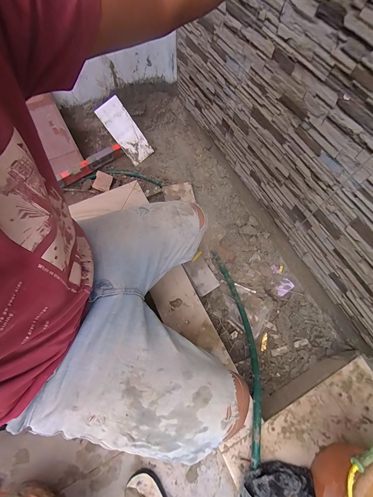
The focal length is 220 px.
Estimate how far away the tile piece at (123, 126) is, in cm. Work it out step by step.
Edge pixels: (104, 102), (146, 158)
Physical size ~ 29.9 cm
Size in the image = sqrt((146 - 104)**2 + (158 - 102)**2) = 70 px
Depth = focal length * physical size / size in the image = 220 * 29.9 / 70 = 94.0 cm
